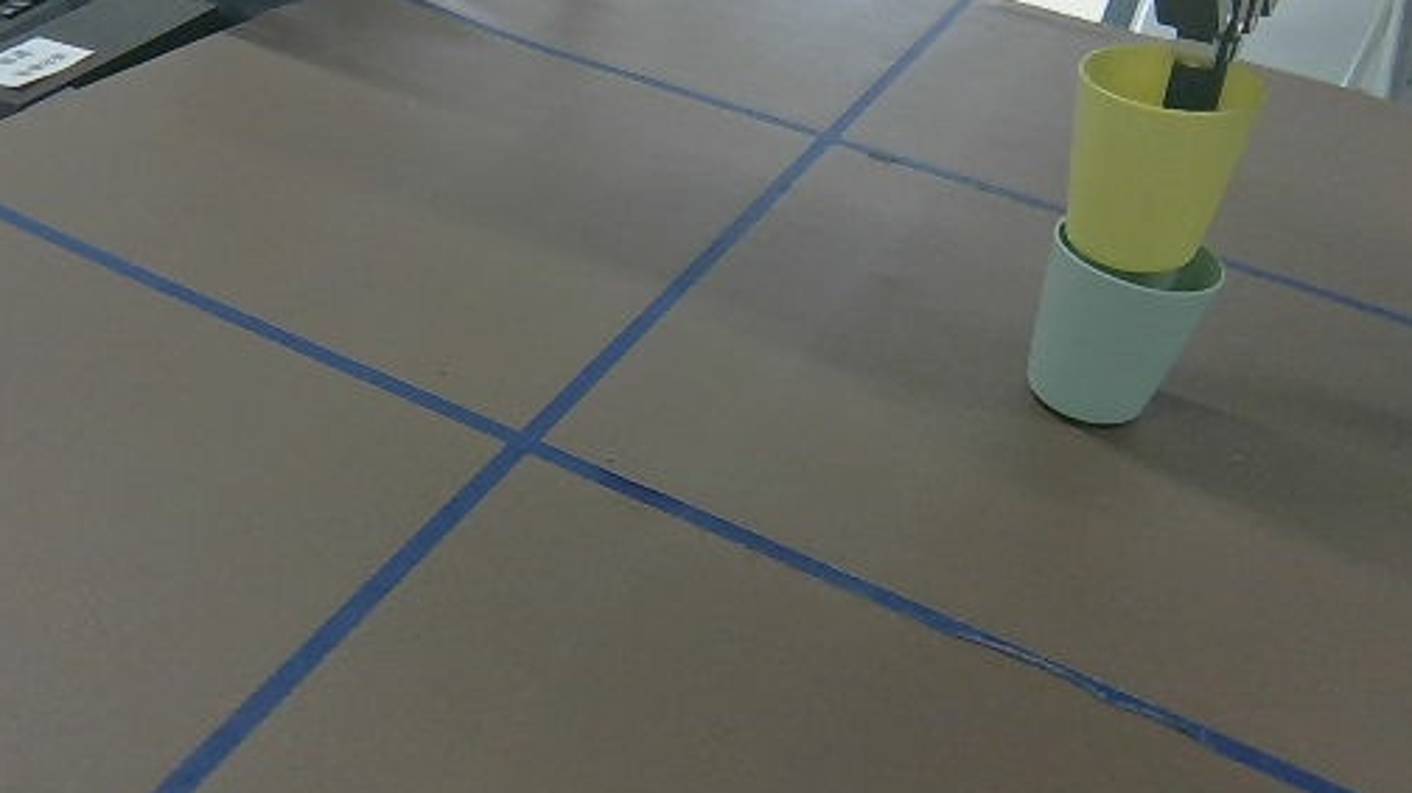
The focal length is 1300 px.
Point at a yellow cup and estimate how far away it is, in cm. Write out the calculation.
Location: (1150, 166)
Edge pixels: (1075, 151), (1236, 167)
Span in the image = √((1236 − 1075)² + (167 − 151)²) = 162 px
Real span ≈ 6.6 cm
Depth = focal length × real span ÷ span in the image = 1300 × 6.6 ÷ 162 = 53.0 cm
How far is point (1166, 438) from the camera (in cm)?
62.8
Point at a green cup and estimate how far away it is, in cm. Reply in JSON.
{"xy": [1113, 334], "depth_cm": 59.0}
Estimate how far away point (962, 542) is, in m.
0.550
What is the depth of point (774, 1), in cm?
106.0
